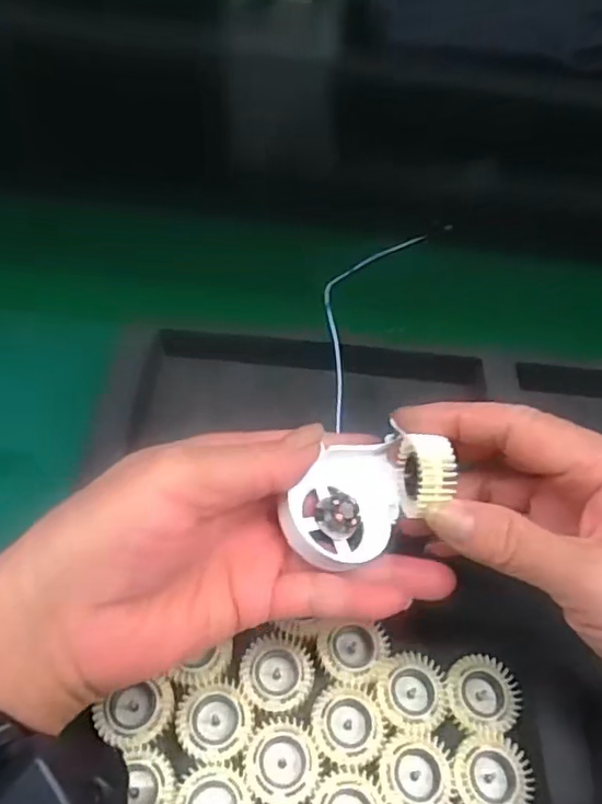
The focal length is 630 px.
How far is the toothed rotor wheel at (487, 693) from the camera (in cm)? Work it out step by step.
Edges: (478, 654), (478, 731)
Actual size ≈ 3.4 cm
Size in pixels = 731 − 654 = 77 px
Distance from the camera = focal length × actual size ÷ size in pixels = 630 × 3.4 ÷ 77 = 27.8 cm
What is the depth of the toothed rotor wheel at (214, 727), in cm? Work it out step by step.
Edges: (218, 681), (218, 764)
Actual size ≈ 3.4 cm
Size in pixels = 764 − 681 = 83 px
Distance from the camera = focal length × actual size ÷ size in pixels = 630 × 3.4 ÷ 83 = 25.8 cm
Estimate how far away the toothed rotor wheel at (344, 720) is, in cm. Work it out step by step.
Edges: (349, 687), (349, 766)
Actual size ≈ 3.3 cm
Size in pixels = 766 − 687 = 79 px
Distance from the camera = focal length × actual size ÷ size in pixels = 630 × 3.3 ÷ 79 = 26.3 cm
